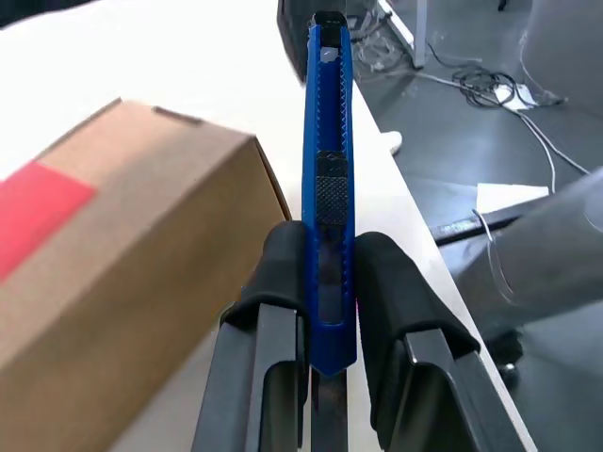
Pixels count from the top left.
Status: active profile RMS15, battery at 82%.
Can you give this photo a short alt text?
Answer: Gripper at work beside a cardboard box
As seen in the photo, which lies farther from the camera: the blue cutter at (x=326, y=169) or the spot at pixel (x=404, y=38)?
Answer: My answer is the spot at pixel (x=404, y=38).
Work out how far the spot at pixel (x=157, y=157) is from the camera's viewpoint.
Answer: 142mm, roughly.
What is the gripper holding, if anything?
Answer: A blue utility knife
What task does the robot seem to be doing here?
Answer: Probably opening a package
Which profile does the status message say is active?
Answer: RMS15
